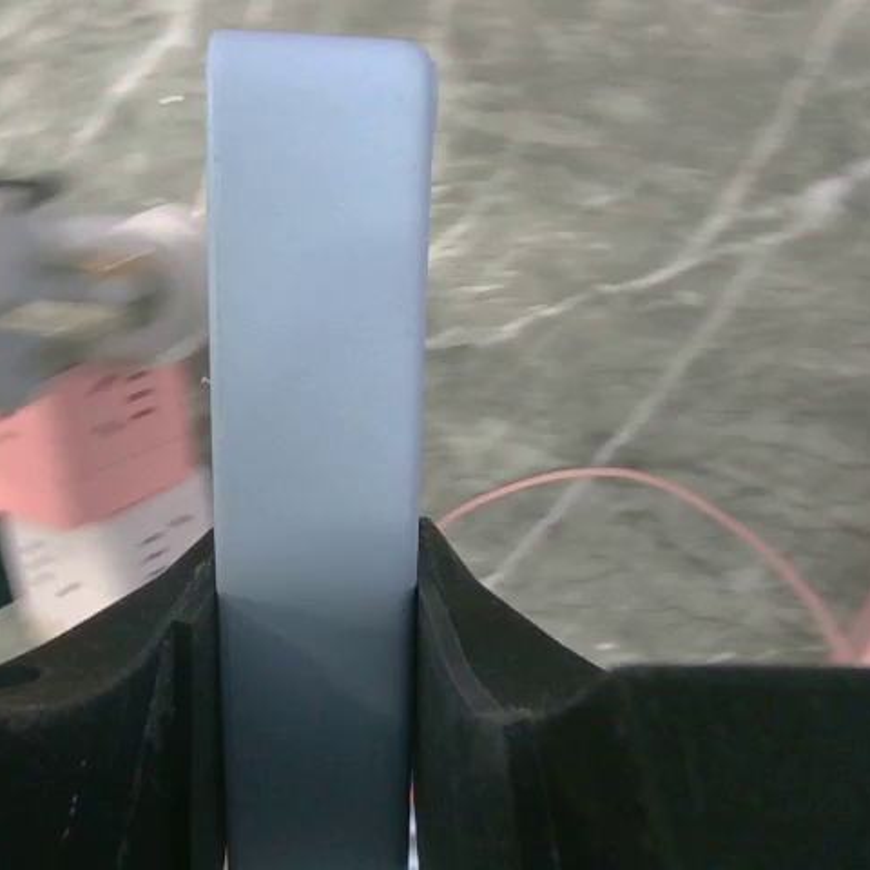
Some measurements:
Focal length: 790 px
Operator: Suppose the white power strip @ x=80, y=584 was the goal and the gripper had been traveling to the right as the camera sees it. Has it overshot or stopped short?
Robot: Overshot
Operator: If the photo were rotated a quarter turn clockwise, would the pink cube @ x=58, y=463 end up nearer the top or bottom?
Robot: Top
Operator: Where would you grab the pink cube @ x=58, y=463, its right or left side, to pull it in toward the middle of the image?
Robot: Right
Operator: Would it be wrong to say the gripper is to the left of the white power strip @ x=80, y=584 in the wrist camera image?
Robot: Yes
